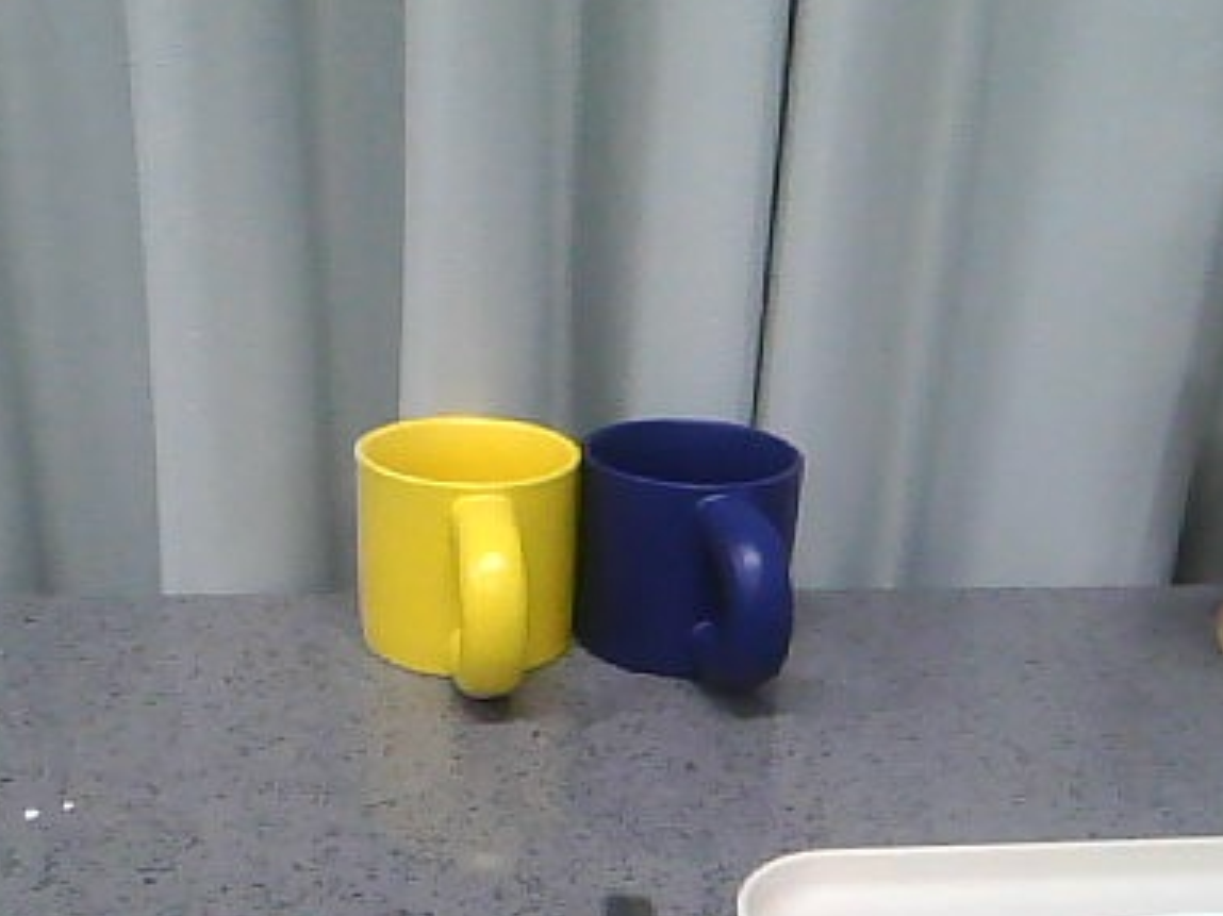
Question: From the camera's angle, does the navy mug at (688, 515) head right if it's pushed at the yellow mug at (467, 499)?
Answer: no

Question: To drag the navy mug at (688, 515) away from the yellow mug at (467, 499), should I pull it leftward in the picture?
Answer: no

